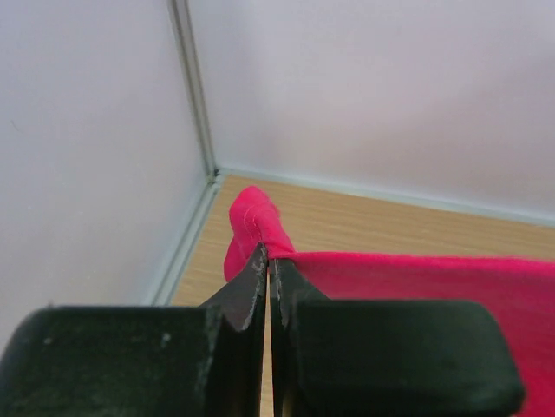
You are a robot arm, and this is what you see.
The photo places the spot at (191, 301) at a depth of 66.8 centimetres.
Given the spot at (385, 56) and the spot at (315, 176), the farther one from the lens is the spot at (315, 176).
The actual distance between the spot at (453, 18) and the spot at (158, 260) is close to 70.7 centimetres.
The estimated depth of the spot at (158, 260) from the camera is 73.0 centimetres.
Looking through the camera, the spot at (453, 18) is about 54.5 centimetres away.
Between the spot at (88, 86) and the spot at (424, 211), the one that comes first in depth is the spot at (88, 86).
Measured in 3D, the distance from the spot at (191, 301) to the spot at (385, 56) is 58.8 centimetres.
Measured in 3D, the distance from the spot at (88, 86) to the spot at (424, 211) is 72.4 centimetres.
